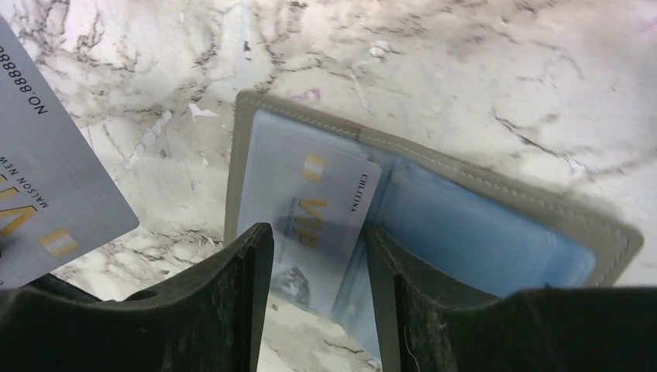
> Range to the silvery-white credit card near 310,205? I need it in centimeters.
15.7
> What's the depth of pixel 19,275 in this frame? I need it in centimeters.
11.9
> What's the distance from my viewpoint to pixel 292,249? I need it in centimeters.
16.9
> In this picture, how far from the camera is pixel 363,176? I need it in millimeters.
143
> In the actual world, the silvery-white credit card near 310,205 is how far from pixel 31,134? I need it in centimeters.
10.2
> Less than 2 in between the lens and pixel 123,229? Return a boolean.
false
